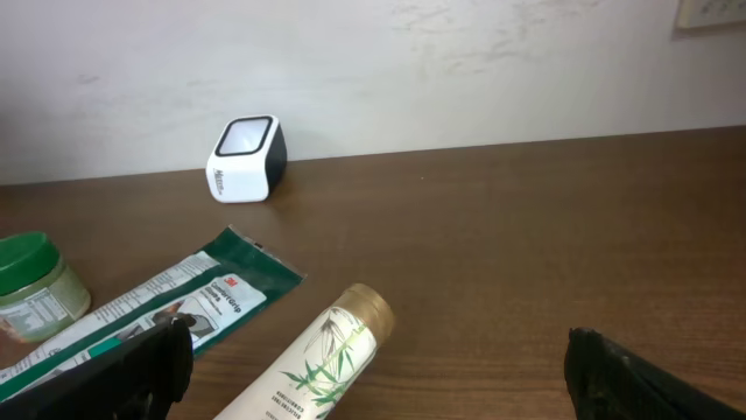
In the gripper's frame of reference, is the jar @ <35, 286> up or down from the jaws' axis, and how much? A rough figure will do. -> 0.13 m down.
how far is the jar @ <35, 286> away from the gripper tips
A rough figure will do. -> Roughly 0.38 m.
